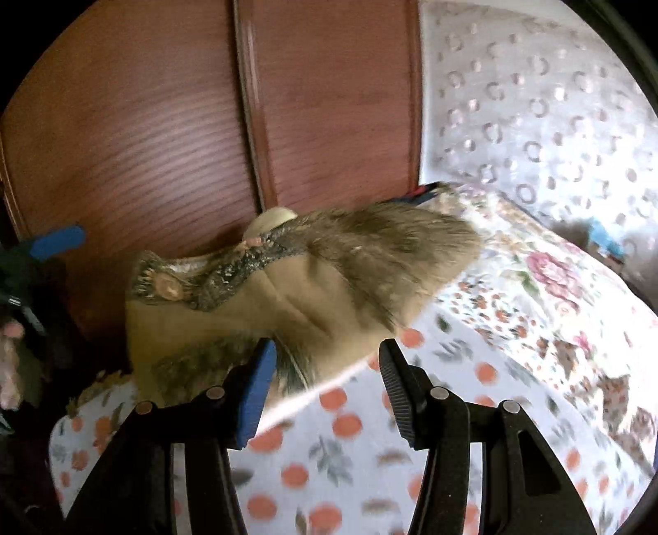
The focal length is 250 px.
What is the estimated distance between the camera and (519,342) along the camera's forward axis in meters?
0.458

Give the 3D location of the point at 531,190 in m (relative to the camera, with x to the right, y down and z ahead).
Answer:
(1.296, -0.578, 1.159)

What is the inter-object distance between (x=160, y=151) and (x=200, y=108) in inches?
5.03

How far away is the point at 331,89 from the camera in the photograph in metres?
0.552

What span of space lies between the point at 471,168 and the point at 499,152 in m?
0.260

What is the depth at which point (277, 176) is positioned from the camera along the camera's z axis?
609mm

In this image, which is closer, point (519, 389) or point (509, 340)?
point (519, 389)

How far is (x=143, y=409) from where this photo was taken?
0.195ft

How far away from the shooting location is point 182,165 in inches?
18.23

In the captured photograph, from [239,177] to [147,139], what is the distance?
0.256 metres

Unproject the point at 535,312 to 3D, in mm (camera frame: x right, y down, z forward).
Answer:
(569, 86, 523)

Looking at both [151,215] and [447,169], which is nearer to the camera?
[151,215]

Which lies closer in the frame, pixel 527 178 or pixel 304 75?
pixel 304 75

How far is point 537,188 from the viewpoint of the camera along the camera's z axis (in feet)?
3.660

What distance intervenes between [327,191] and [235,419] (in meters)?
0.747

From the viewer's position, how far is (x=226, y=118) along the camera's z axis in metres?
0.460

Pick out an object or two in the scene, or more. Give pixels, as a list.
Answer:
- garment (309, 288)

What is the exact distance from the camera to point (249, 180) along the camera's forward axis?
589 millimetres
